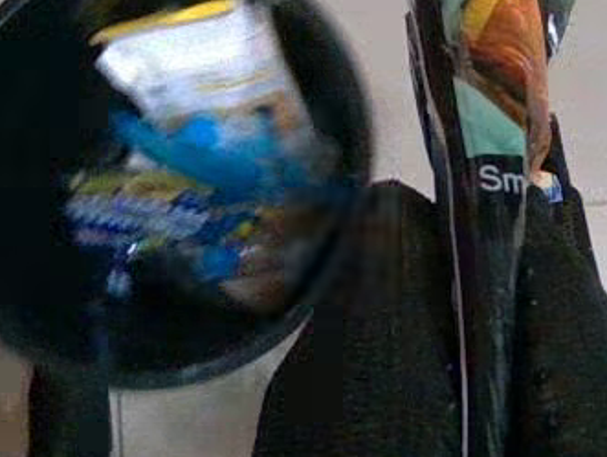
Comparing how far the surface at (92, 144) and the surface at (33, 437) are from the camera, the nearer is the surface at (92, 144).
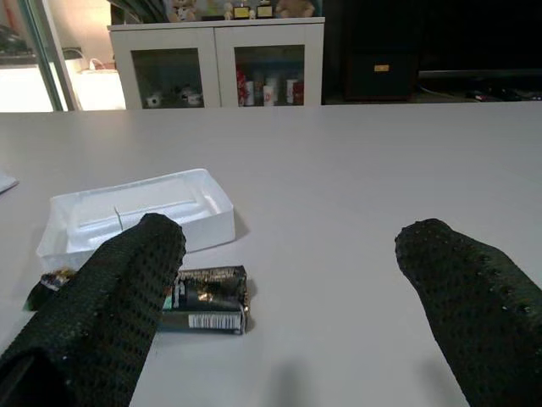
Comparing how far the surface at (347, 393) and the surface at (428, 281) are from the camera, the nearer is the surface at (428, 281).
